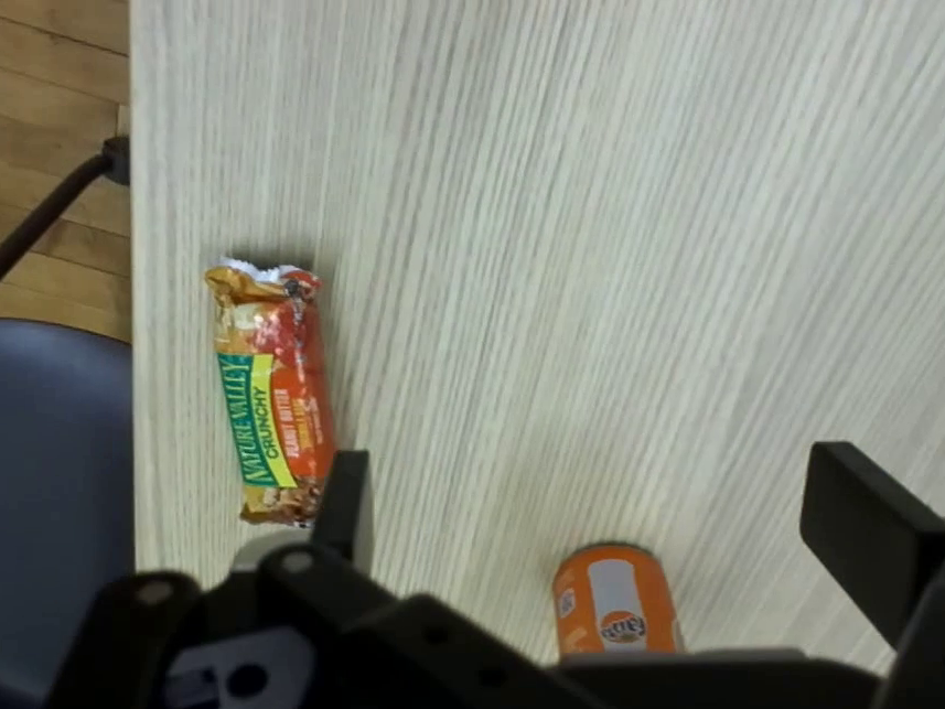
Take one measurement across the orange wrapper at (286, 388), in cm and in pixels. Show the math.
Actual size ≈ 4.1 cm
Edge pixels: (223, 394), (324, 385)
Size in pixels = √((324 - 223)² + (394 - 385)²) = 101 px
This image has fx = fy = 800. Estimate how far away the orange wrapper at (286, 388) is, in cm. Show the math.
Distance = focal length × actual size / size in pixels = 800 × 4.1 / 101 = 32.5 cm
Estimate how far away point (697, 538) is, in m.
0.388
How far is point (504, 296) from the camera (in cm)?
32.9
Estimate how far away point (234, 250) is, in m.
0.325
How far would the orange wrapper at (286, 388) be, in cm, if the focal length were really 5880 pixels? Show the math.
Distance = focal length × actual size / size in pixels = 5880 × 4.1 / 101 = 238.7 cm
